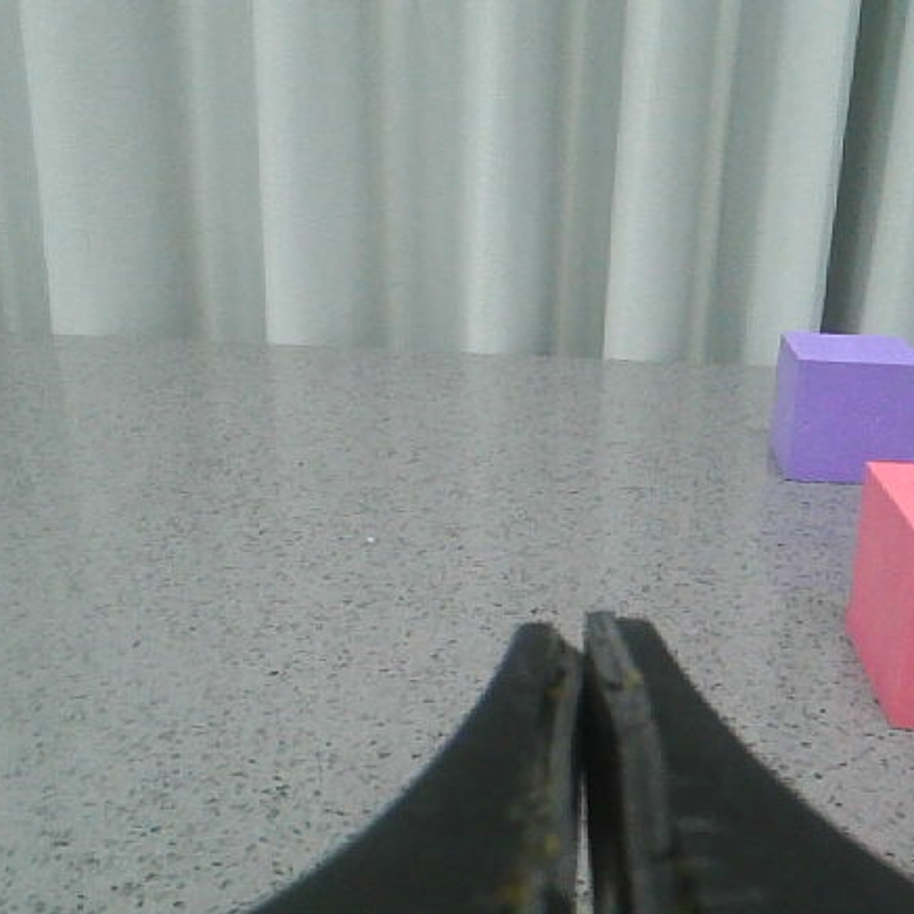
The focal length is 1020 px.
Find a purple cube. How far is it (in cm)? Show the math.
Pixel: (854, 392)
Edges: (848, 482), (855, 336)
Size in pixels = sqrt((855 - 848)^2 + (482 - 336)^2) = 146 px
Actual size: about 7.3 cm
Depth = focal length * actual size / size in pixels = 1020 * 7.3 / 146 = 51.0 cm
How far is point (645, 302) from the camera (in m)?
0.699
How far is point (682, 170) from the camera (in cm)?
68.3
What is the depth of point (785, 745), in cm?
28.7
